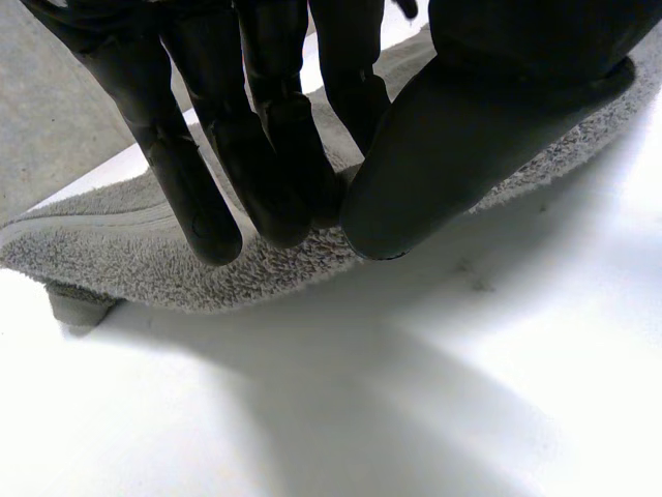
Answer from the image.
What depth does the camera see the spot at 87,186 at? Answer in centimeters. Roughly 60.9 centimeters.
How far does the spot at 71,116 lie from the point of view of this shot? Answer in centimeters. 62.3 centimeters from the camera.
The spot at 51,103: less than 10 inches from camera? no
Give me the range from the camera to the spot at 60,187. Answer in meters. Close to 0.637 meters.
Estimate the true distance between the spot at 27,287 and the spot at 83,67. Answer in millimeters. Best guess: 367 millimeters.
